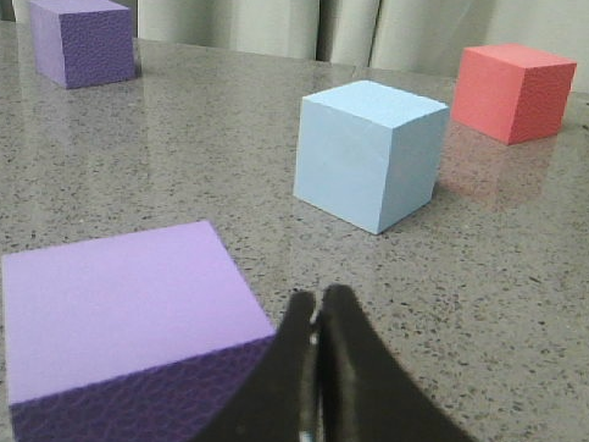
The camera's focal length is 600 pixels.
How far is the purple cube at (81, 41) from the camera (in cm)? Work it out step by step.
Real size: about 7.8 cm
Opposite edges: (34, 44), (131, 38)
Size in the image = sqrt((131 - 34)^2 + (44 - 38)^2) = 97 px
Depth = focal length * real size / size in the image = 600 * 7.8 / 97 = 48.2 cm
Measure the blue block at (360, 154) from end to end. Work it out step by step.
Real size: about 8.3 cm
Opposite edges: (297, 140), (436, 171)
Size in the image = sqrt((436 - 297)^2 + (171 - 140)^2) = 142 px
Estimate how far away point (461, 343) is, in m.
0.246
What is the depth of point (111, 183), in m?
0.345
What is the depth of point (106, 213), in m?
0.315
